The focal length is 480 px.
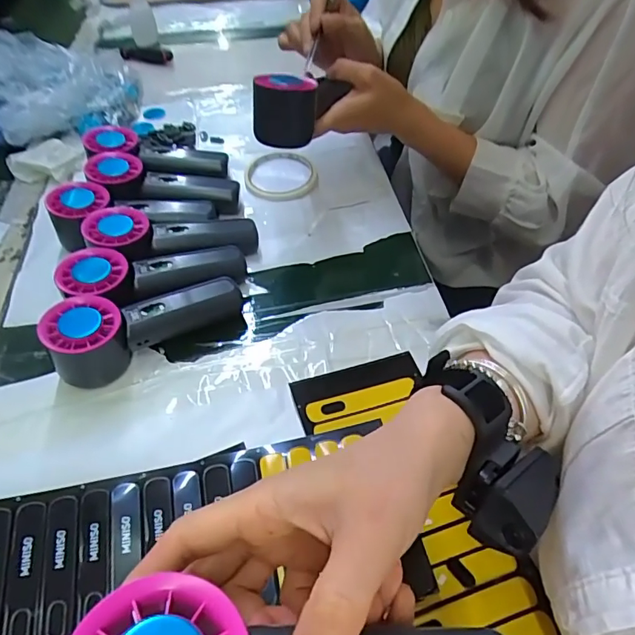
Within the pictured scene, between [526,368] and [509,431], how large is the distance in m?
0.038

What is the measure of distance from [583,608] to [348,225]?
39.2 cm

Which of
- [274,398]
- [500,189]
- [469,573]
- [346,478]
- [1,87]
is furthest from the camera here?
[1,87]

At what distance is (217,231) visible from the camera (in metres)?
0.467

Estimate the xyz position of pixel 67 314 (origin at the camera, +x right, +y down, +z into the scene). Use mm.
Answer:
(-190, -2, 367)

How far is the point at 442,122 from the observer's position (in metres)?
0.502

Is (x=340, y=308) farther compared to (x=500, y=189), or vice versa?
(x=500, y=189)

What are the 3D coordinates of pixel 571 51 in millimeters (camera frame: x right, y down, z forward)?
(221, -232, 419)

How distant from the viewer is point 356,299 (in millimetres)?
449

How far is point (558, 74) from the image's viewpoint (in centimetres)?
43.8

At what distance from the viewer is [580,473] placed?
0.250m

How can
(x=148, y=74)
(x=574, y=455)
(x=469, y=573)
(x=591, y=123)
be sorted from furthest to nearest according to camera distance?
(x=148, y=74) > (x=591, y=123) > (x=469, y=573) > (x=574, y=455)

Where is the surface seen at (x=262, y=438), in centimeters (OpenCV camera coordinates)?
(-4.3, 9.3, 37.2)

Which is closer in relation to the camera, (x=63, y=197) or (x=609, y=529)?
(x=609, y=529)

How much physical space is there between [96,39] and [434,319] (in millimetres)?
839

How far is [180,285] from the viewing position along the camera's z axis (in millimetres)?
429

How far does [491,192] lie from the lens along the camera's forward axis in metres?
0.516

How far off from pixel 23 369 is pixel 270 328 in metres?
0.210

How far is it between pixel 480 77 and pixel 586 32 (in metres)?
0.106

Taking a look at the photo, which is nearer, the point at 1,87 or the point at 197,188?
the point at 197,188

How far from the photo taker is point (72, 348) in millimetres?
354

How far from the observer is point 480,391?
10.08 inches

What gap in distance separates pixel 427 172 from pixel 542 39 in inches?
7.15
